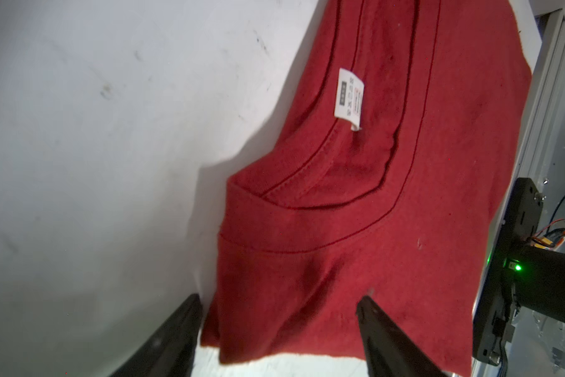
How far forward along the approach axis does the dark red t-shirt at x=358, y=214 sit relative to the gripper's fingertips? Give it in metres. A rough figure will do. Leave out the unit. 0.04
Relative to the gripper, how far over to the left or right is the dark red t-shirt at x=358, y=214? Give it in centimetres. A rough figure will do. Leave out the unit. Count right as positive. 4
